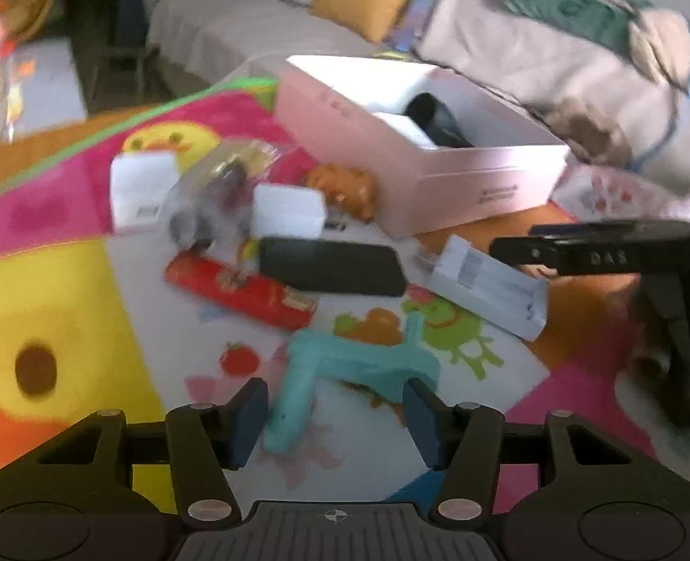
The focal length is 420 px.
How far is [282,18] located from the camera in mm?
1246

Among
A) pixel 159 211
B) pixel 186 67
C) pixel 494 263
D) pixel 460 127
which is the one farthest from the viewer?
pixel 186 67

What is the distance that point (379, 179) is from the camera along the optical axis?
288 mm

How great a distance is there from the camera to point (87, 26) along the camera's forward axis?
230.8cm

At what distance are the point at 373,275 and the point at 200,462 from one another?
186 mm

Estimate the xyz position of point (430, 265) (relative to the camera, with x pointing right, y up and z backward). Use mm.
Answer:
(57, 10, -279)

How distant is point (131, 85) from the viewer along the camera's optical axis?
5.237 ft

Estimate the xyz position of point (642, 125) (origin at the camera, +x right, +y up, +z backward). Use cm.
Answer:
(70.7, 36.7, -77.6)

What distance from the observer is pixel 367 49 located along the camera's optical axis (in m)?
1.131

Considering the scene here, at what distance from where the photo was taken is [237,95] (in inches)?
16.87

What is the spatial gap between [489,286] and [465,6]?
1.209 meters

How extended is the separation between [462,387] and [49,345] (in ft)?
0.681

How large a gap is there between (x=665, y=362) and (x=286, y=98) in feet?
1.225

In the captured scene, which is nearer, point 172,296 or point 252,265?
point 172,296

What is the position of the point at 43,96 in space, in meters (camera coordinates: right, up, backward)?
(-0.607, 0.376, -0.641)

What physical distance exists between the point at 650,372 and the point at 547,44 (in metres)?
1.021

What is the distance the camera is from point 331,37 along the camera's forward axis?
3.813 feet

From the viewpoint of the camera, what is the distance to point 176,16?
51.56 inches

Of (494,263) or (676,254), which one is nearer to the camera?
(676,254)

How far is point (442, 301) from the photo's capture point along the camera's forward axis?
256 millimetres

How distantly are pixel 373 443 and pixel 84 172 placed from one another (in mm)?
274

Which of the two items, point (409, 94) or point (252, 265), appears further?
point (409, 94)

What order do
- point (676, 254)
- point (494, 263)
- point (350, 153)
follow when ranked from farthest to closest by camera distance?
point (350, 153)
point (494, 263)
point (676, 254)
